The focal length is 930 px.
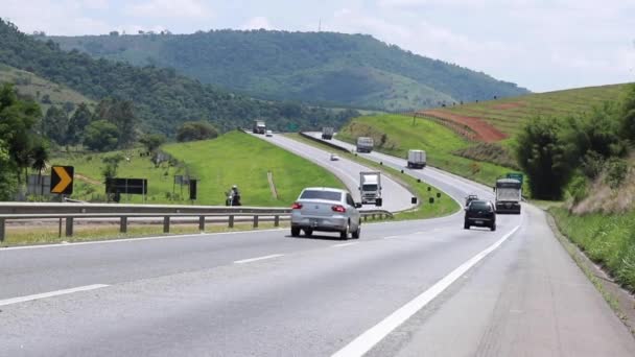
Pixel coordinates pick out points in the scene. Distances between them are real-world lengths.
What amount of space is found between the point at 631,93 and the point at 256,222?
53.5m

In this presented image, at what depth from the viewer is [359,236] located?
32.3 meters

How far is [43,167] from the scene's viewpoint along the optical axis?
242 feet

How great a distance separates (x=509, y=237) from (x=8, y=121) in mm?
42489

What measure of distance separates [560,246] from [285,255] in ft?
51.1

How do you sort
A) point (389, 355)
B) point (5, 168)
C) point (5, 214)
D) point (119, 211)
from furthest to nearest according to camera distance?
1. point (5, 168)
2. point (119, 211)
3. point (5, 214)
4. point (389, 355)

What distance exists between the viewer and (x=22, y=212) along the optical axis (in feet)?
73.6

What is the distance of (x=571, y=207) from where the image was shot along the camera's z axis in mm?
60219

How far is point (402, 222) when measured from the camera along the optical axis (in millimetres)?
55156

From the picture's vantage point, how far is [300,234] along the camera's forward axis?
3112cm

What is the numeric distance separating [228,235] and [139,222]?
18.0 feet

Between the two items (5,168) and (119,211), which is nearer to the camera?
(119,211)

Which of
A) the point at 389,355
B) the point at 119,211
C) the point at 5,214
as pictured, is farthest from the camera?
the point at 119,211

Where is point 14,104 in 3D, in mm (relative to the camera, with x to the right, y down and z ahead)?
(-23068, -5598, 70688)

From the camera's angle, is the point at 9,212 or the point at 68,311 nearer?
the point at 68,311

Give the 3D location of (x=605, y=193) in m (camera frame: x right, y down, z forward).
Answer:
(12.12, 0.64, 39.16)

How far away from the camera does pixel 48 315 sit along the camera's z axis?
31.2 feet

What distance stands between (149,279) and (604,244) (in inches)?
557

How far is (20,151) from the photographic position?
69.8m

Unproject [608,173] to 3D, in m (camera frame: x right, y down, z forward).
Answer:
(13.72, -0.22, 43.84)

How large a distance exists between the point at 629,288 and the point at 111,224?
18791 millimetres

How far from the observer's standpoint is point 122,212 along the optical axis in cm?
2597

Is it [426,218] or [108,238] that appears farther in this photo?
[426,218]
